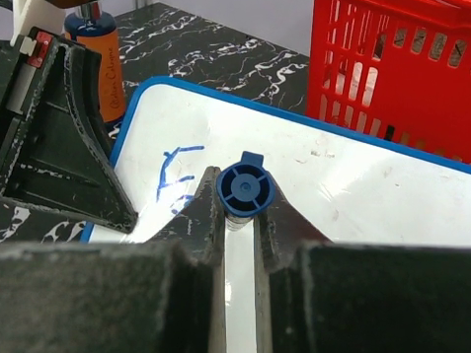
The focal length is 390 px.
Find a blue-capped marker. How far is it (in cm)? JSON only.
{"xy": [245, 185], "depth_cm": 9.7}
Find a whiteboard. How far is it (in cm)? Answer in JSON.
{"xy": [367, 190], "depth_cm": 25.8}
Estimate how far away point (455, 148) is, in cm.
33.8
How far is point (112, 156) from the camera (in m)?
0.263
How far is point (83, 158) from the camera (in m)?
0.240
